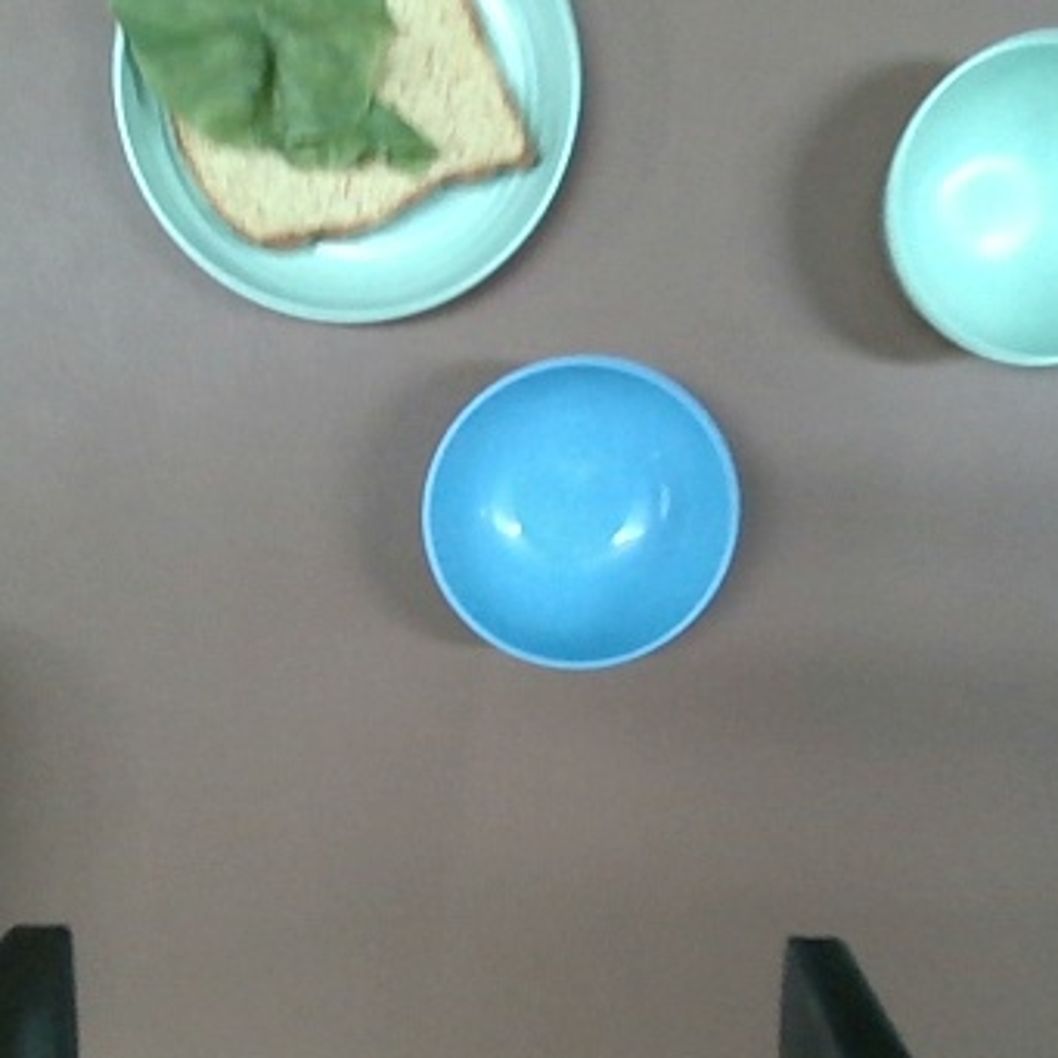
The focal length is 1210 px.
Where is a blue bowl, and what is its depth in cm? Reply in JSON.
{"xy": [581, 485], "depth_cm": 55.9}
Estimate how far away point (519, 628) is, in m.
0.540
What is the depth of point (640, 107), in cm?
54.0
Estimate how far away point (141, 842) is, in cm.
59.0
